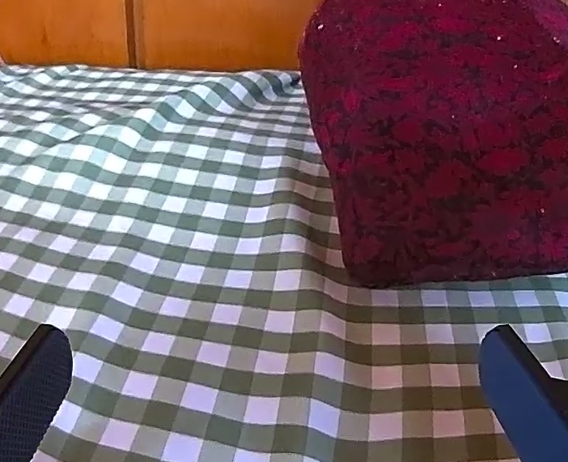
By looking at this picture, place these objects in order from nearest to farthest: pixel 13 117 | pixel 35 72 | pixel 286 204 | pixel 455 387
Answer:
pixel 455 387, pixel 286 204, pixel 13 117, pixel 35 72

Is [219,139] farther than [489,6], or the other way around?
[219,139]

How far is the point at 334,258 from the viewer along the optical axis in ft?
0.96

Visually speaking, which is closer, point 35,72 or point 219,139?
point 219,139

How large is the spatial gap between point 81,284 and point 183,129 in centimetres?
17.3

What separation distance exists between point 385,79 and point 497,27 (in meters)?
0.10

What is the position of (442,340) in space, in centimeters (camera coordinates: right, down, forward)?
(8.1, 5.6, 24.3)

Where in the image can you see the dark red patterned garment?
[479,129]

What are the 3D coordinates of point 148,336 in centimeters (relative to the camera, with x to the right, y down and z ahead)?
(-6.5, 5.2, 23.4)

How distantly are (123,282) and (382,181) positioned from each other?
14.7cm

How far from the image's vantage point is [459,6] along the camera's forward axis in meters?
0.31

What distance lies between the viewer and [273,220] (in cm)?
31.1

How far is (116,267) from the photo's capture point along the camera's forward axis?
10.68 inches

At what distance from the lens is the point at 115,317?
24.1cm

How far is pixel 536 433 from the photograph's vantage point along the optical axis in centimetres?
8.1

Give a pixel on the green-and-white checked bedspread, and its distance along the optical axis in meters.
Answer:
(194,460), 0.184 meters

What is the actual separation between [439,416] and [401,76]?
18.1 cm

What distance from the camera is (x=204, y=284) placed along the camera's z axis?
0.872 ft

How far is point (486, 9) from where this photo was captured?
0.30m
